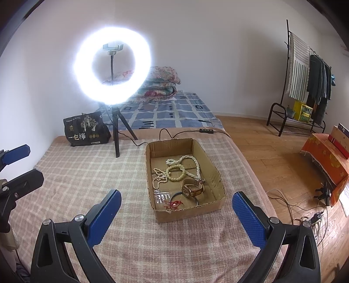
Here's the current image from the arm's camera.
whether the spot at pixel (208, 197) is farther from the viewer than the spot at pixel (180, 46)
True or false?
false
At what distance from the camera does the black printed bag @ (86, 128) appear, in centimeters?
around 51.4 centimetres
How far is the spot at pixel (152, 111) located from the black printed bag @ (86, 128), in centimeters?
around 53.8 centimetres
Give me the depth of the shallow cardboard box @ (215, 172). Use centimeters.
around 34.8 centimetres
i need the depth for the spot at pixel (238, 205)
Use centimeters.
around 9.2 centimetres
Find the depth of the tripod @ (112, 65). Use centimeters.
around 34.5 centimetres
